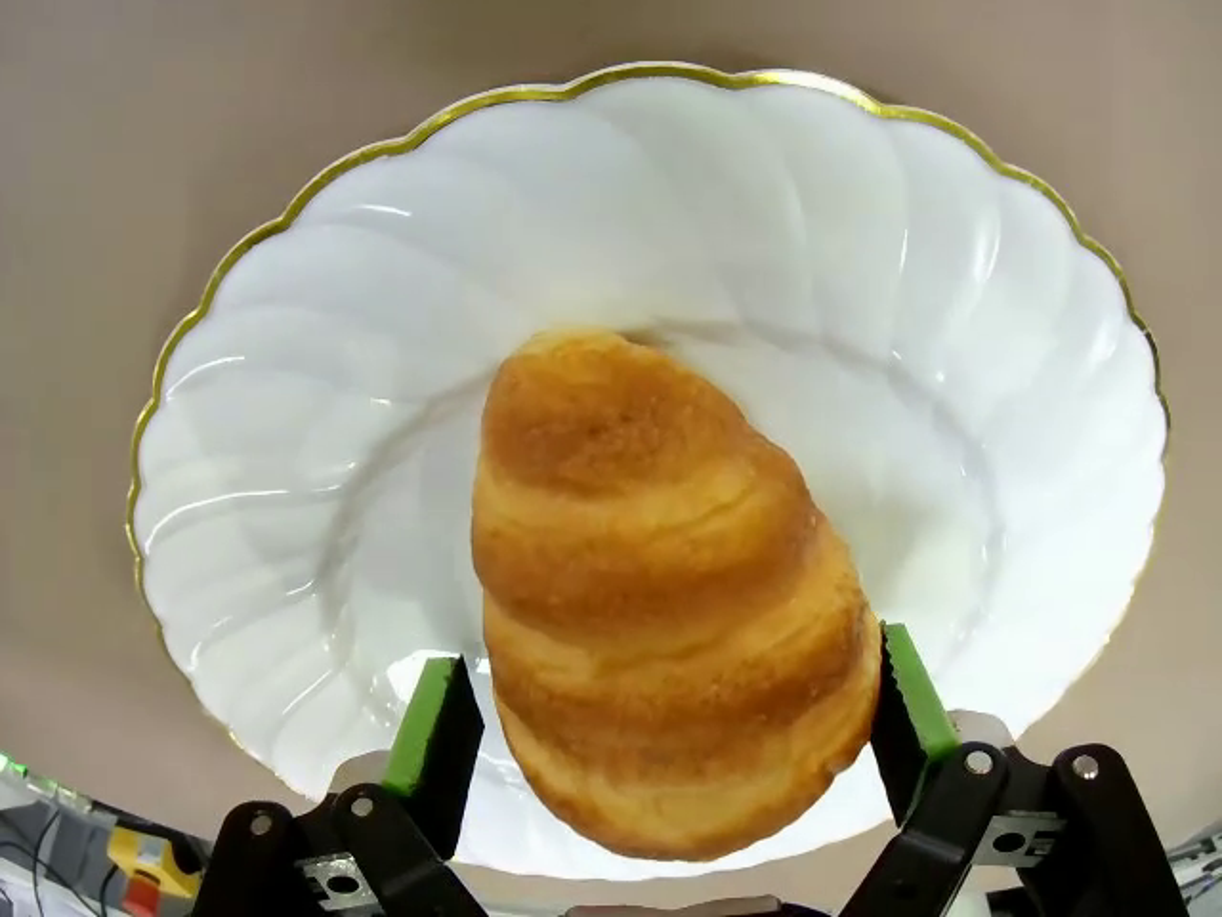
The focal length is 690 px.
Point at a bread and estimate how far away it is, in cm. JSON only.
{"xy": [680, 631], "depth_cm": 8.8}
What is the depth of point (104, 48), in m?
0.071
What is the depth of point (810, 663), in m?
0.095
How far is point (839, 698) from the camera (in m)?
0.100
